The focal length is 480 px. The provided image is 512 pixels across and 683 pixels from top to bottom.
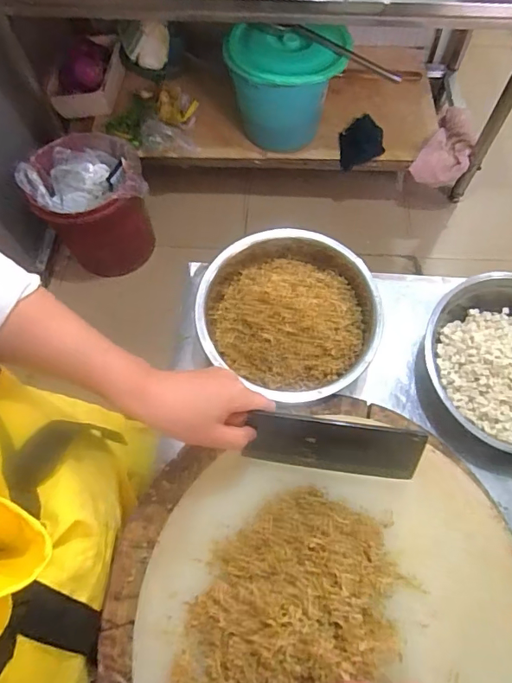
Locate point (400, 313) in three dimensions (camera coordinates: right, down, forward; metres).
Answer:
(0.217, -0.045, 0.704)

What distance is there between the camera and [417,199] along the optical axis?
5.706 feet

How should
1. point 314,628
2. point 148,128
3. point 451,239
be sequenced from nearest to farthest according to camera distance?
point 314,628 → point 148,128 → point 451,239

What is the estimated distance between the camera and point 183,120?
1546mm

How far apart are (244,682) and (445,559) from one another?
21.2cm

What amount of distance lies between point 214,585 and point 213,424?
161mm

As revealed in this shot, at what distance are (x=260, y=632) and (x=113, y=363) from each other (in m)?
0.26

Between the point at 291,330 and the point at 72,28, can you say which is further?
the point at 72,28

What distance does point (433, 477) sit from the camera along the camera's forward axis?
520 millimetres

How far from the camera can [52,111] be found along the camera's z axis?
1.60m

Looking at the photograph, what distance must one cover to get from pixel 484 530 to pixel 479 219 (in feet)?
4.91

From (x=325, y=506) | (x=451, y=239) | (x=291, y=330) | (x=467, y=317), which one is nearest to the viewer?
(x=325, y=506)

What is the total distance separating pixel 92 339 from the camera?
0.41m

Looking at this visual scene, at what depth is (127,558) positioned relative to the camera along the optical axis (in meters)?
0.53

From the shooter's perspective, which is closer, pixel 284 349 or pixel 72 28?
pixel 284 349

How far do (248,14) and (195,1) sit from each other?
0.423 feet

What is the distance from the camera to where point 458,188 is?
1.68 m

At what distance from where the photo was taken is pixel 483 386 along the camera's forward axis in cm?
62.0

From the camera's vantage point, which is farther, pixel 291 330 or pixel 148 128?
pixel 148 128

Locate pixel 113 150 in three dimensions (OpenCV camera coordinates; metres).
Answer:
(-0.436, -0.598, 1.476)

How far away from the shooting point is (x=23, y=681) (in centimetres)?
39.1

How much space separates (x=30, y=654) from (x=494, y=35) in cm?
268.8

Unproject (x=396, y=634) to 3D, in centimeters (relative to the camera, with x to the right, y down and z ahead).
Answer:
(13.0, 26.2, 46.8)
